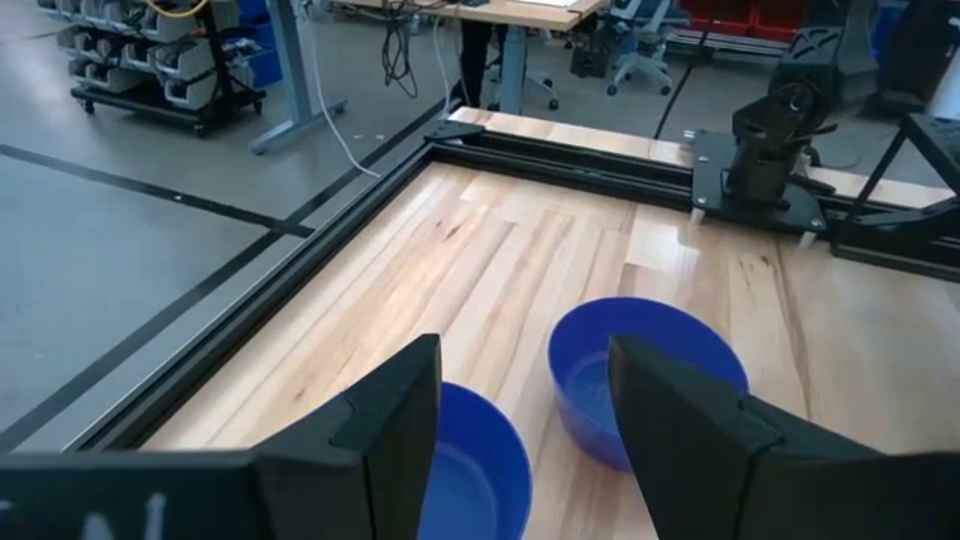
* **lateral correction for the blue bowl at pixel x=648, y=320:** right
* **forward fingertip travel left to the blue bowl at pixel x=648, y=320 (millimeters):** 214
